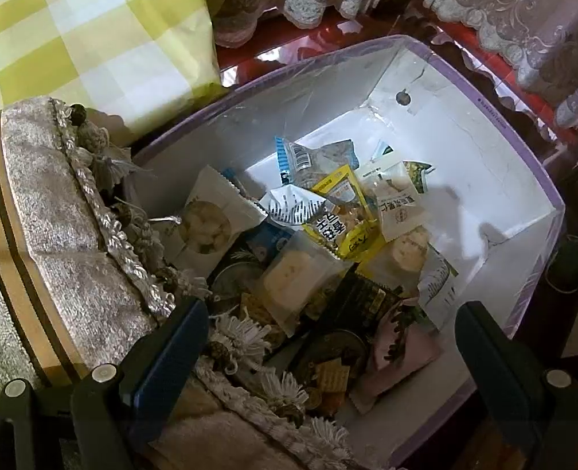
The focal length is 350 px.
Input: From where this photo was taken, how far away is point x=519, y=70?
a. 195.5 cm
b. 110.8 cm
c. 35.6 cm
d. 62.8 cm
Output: b
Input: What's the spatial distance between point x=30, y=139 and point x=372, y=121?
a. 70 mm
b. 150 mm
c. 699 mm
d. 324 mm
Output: d
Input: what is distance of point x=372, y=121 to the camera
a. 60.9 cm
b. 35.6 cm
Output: b
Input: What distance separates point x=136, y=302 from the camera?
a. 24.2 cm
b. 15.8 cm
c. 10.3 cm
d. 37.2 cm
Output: c
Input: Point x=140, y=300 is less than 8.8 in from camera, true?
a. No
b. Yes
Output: b
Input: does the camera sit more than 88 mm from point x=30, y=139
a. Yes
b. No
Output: a
